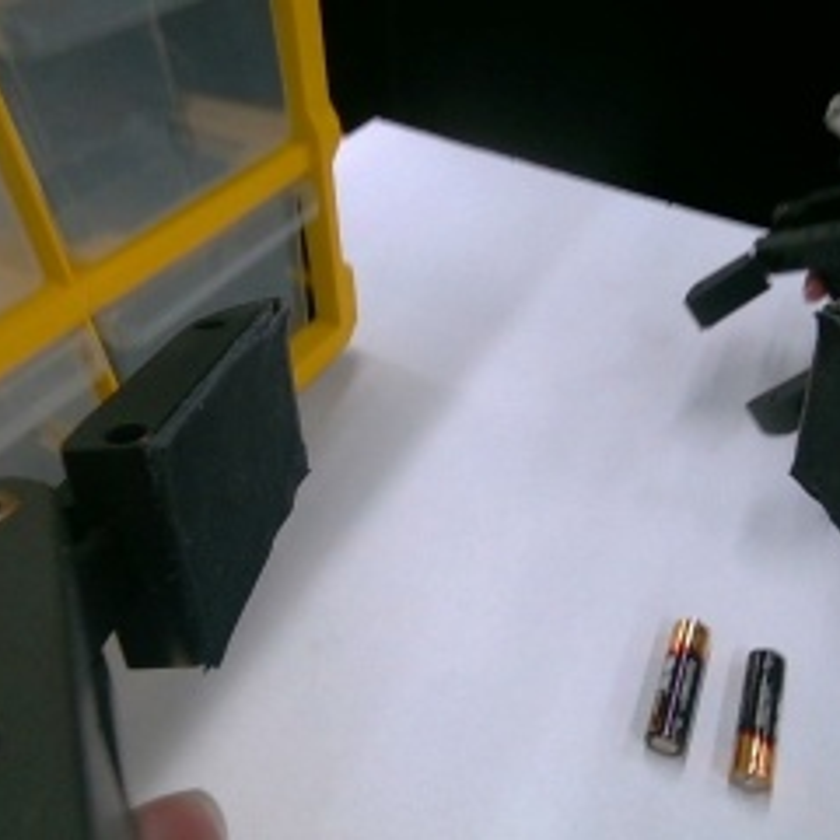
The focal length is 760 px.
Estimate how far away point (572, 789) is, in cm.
25.6
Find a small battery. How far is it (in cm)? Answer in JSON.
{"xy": [670, 726], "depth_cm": 26.2}
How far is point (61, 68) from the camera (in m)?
0.216
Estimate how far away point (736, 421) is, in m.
0.391
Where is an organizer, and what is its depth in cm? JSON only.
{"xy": [50, 159], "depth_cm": 22.3}
